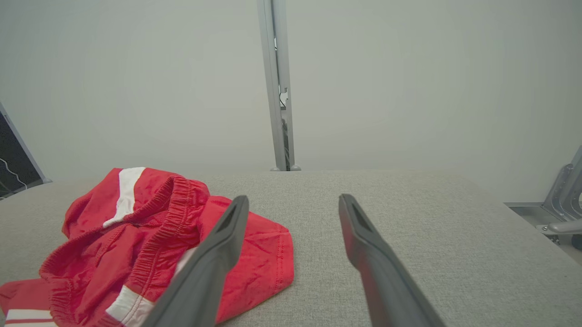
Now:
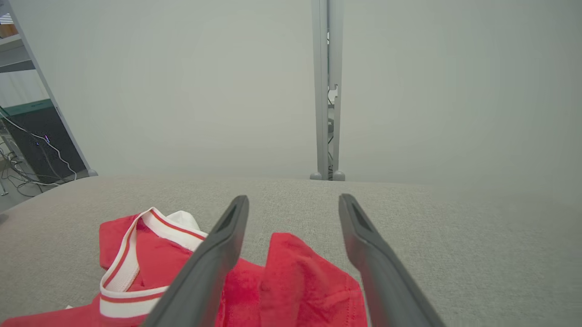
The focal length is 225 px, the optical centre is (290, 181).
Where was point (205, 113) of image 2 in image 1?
[165, 116]
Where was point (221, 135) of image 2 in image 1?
[182, 136]
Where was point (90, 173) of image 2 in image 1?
[44, 181]
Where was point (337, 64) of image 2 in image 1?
[285, 70]
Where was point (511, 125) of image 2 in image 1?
[431, 118]
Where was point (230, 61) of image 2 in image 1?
[187, 66]
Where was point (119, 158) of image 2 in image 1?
[76, 164]
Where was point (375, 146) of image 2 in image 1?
[324, 142]
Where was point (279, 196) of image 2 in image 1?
[235, 184]
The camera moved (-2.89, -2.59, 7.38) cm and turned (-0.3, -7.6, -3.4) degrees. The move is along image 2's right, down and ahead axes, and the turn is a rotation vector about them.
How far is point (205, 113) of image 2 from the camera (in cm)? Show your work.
Same point in image 1: (165, 116)
Lens distortion: small
Corrected for the turn = (165, 116) rotated by (0.3, 7.6, 3.4) degrees = (205, 113)
Parallax in x = 205 − 205 = 0 px, too small to triangulate
Estimated depth ≈ 72.5 cm
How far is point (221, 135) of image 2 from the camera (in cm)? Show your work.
Same point in image 1: (182, 136)
Lens distortion: small
Corrected for the turn = (182, 136) rotated by (0.3, 7.6, 3.4) degrees = (219, 132)
Parallax in y = 132 − 135 = -3 px, too small to triangulate
Estimated depth ≈ 75.1 cm
